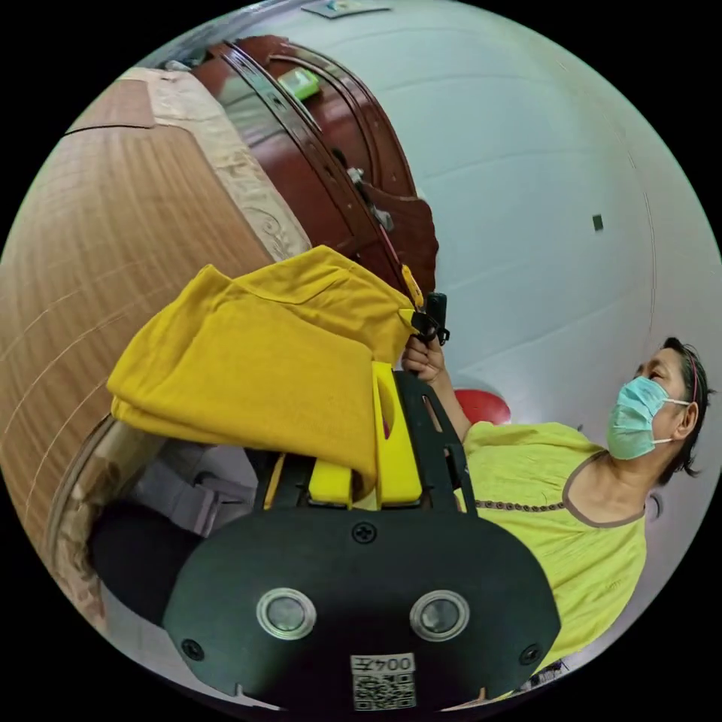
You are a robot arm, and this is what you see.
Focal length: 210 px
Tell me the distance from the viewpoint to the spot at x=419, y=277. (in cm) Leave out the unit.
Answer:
85.1
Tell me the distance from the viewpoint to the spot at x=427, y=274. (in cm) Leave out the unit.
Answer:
86.7
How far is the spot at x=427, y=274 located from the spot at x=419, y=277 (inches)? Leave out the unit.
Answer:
2.0
